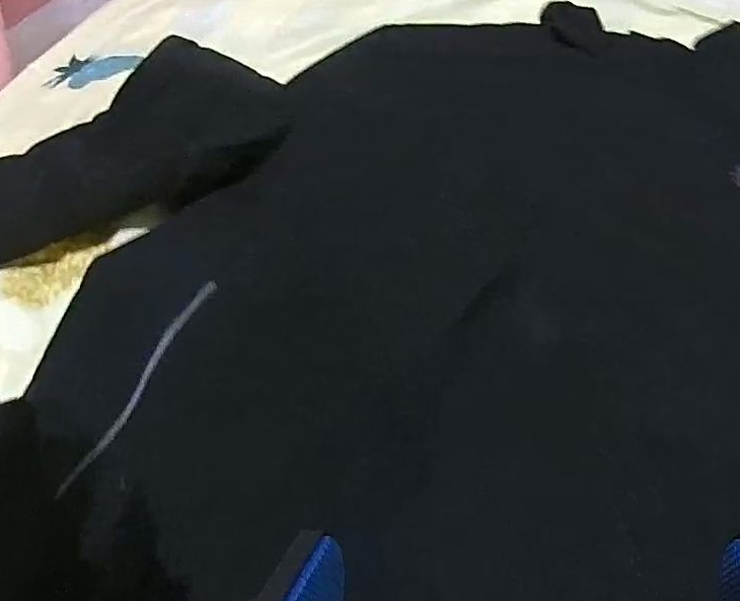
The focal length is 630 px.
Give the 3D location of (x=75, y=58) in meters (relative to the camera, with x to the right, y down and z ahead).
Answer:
(-0.411, -0.327, 0.735)

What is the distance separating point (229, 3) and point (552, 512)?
2.461 feet

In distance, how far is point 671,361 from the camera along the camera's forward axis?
0.24 meters

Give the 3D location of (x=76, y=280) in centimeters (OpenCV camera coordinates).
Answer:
(-19.8, -1.9, 38.7)

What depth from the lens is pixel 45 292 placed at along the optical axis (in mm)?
388

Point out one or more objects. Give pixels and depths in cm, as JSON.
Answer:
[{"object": "large black jacket", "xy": [533, 309], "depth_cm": 27.0}]

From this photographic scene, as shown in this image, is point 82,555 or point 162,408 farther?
point 162,408

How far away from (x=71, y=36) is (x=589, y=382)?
35.09 inches

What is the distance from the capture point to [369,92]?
0.43m

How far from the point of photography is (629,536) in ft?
0.60

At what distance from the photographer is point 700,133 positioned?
366 mm

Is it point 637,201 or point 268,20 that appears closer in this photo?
point 637,201

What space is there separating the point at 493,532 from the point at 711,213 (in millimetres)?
227

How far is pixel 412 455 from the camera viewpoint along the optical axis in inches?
8.90

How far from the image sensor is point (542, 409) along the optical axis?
0.23 meters

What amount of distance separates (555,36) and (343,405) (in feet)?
1.23

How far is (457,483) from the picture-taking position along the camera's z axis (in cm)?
21.3

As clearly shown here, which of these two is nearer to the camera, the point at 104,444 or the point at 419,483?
the point at 419,483
